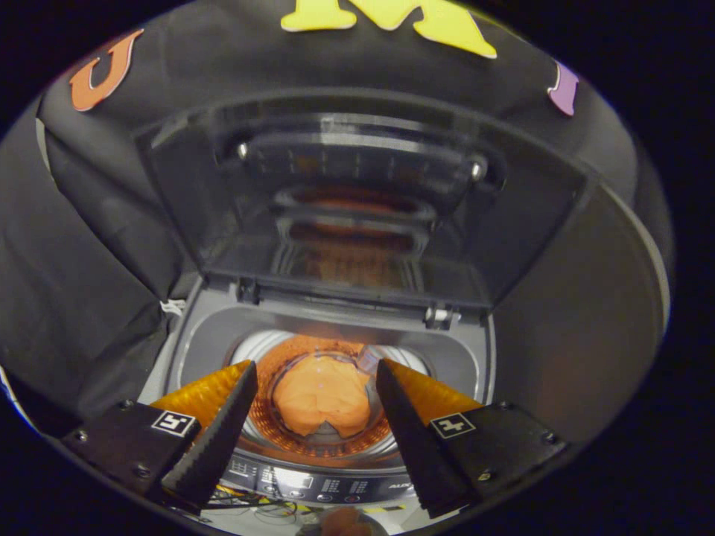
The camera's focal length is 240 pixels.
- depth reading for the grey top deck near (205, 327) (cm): 22.7
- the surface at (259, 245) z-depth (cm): 20.0
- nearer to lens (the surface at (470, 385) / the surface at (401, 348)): surface at (470, 385)
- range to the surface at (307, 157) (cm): 12.7
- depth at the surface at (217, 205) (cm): 16.3
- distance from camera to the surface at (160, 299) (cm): 81.2
